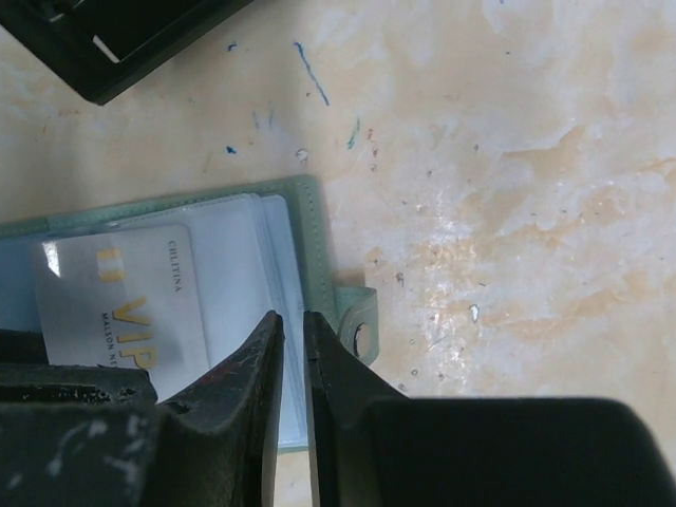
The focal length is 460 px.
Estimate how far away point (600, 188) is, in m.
0.16
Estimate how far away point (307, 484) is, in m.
0.18
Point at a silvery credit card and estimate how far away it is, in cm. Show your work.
Pixel: (117, 301)
Edges: (42, 329), (199, 306)
Span in the image = sqrt((199 - 42)^2 + (329 - 306)^2) = 159 px
Actual span: about 5.6 cm
Distance from the camera = focal length * actual span / span in the image = 460 * 5.6 / 159 = 16.2 cm
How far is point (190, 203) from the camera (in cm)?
16.6
